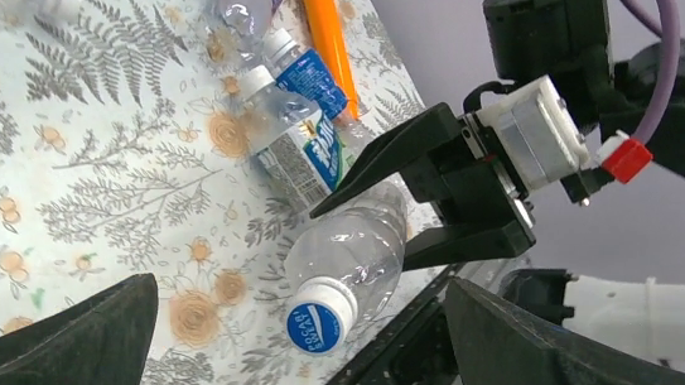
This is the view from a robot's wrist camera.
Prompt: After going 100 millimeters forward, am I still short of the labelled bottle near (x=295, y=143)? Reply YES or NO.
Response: YES.

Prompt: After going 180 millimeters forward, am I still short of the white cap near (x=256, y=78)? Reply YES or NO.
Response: YES.

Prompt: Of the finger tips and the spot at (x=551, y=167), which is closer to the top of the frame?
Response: The spot at (x=551, y=167) is closer to the top edge than the finger tips.

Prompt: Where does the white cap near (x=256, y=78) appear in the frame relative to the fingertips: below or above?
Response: In the frame, the white cap near (x=256, y=78) is above the fingertips.

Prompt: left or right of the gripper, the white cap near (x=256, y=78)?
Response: I'd say left.

